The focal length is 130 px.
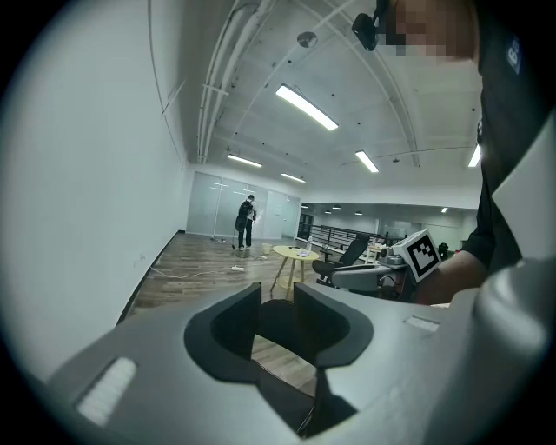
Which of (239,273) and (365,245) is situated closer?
(365,245)

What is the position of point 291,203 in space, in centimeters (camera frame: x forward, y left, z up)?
(571.2, -63.1, 70.7)

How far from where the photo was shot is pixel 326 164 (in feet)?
14.790

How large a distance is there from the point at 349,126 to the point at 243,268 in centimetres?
377.3

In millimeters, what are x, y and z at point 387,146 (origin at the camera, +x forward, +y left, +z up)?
(2511, -2810, 1881)

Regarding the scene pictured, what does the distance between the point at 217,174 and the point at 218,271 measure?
352.2 cm

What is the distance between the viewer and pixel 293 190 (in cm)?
581.8

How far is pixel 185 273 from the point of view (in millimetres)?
1650

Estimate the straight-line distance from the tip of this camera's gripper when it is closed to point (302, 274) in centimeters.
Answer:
170.5

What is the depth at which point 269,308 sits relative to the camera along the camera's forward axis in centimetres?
46.0

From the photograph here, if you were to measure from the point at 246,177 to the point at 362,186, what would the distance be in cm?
422.9

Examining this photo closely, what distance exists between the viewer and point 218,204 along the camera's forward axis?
4380 millimetres

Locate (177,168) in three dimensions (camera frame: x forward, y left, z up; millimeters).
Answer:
(2357, 2170, 1130)

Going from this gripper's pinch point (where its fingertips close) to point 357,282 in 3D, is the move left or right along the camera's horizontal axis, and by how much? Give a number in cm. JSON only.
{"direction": "right", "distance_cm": 11.4}

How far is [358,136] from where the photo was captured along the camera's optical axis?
2.571 m

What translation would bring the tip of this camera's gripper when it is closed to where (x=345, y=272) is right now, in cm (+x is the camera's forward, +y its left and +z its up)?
(7.7, -10.0, -3.0)

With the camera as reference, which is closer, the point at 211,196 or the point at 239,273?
the point at 239,273

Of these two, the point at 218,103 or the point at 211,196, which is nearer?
the point at 218,103

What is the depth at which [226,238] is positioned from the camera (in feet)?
14.269

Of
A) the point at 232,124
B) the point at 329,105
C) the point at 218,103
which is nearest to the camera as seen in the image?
the point at 218,103

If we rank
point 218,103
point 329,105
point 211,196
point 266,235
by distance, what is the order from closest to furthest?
point 218,103 < point 329,105 < point 211,196 < point 266,235

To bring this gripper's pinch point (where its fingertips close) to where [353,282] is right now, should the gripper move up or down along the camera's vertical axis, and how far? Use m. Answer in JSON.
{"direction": "down", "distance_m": 0.043}

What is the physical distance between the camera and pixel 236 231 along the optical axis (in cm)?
478.1

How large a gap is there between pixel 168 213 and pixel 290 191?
4.660 meters

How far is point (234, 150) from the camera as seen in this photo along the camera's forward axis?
165.69 inches

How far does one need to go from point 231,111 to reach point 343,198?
4.467m

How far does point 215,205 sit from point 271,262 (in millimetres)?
2858
